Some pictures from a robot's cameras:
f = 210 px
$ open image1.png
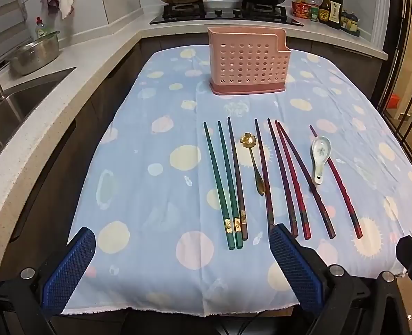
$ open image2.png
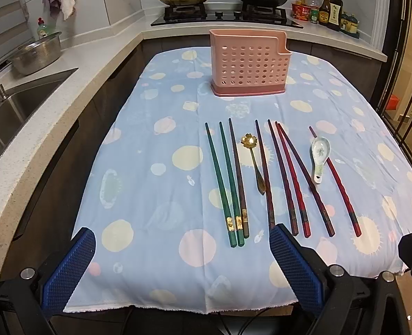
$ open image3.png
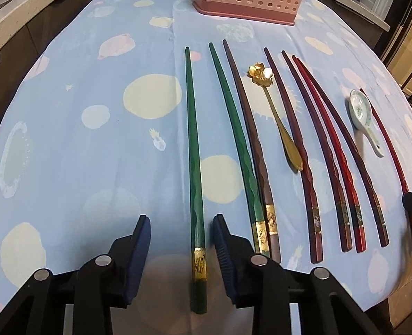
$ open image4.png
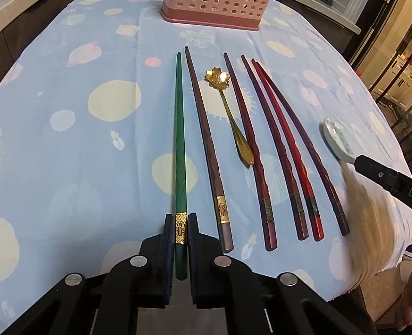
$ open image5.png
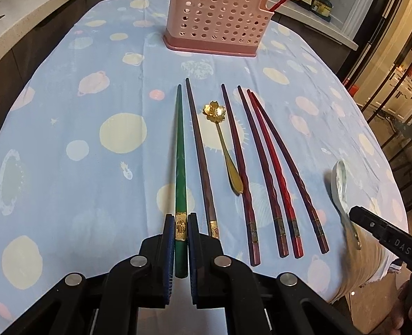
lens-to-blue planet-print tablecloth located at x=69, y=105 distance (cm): 20.9
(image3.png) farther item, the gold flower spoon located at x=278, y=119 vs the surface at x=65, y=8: surface at x=65, y=8
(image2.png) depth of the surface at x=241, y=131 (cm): 39.0
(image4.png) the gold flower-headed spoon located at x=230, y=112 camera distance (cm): 20.5
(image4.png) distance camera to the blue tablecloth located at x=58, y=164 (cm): 13.4
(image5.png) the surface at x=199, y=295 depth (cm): 6.1
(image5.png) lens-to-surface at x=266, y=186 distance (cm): 22.2
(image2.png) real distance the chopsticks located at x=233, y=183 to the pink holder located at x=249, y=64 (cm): 27.2
